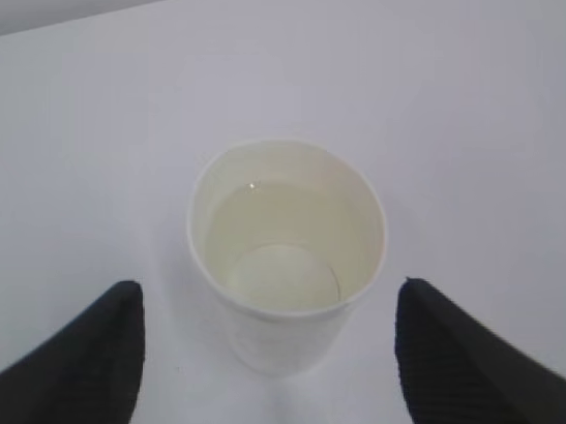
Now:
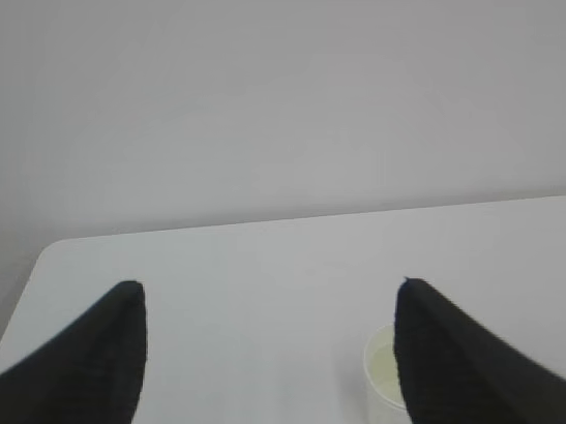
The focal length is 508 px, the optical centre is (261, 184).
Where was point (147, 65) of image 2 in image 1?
out of view
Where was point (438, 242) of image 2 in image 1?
[297, 21]
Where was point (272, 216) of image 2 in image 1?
[29, 27]
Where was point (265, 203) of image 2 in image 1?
[6, 2]
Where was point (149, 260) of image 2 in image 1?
out of view
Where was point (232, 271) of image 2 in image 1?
out of view
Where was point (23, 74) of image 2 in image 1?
out of view
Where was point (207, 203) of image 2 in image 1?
out of view
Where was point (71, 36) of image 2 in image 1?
out of view
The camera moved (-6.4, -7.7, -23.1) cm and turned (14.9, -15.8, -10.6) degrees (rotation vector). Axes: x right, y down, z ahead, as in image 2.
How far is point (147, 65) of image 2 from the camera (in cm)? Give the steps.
Match in image 1: out of view, so can't triangulate
Depth by eye ≈ 56.1 cm
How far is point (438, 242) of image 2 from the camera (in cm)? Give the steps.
Match in image 1: (297, 21)
Lens distortion: small
Corrected for the turn = (297, 21) rotated by (-14.9, 15.8, 10.6) degrees = (458, 175)
Shift in y = 175 − 242 = -67 px
Pixels from centre = 175 − 184 = -9 px
Depth = (focal length × move down − pixels from centre × move ahead) ÷ shift = (508 × (-7.7) − (-9) × (-23.1)) ÷ (-67) = (-3911.6 − 207.9) ÷ (-67) = -4119.5 ÷ (-67) = 61.5 cm
